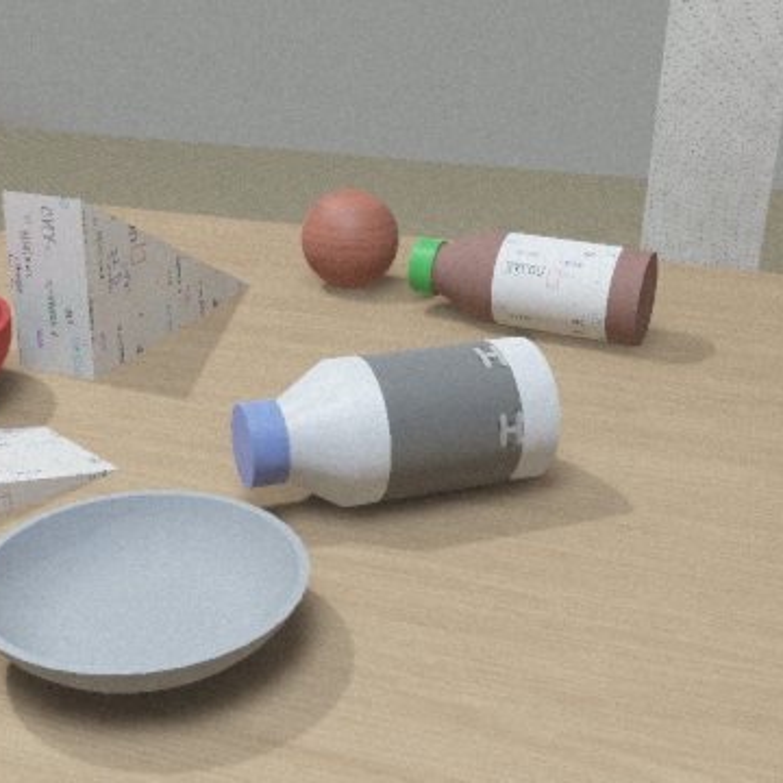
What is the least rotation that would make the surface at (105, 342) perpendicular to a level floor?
~0 degrees

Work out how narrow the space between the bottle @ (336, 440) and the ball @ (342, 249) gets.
~190 millimeters

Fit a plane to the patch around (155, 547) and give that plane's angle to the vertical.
~51 degrees

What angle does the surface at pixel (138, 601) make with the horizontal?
~0 degrees

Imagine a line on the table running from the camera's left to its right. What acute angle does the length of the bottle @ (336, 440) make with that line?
~22 degrees

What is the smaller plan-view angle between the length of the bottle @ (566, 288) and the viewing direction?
~67 degrees

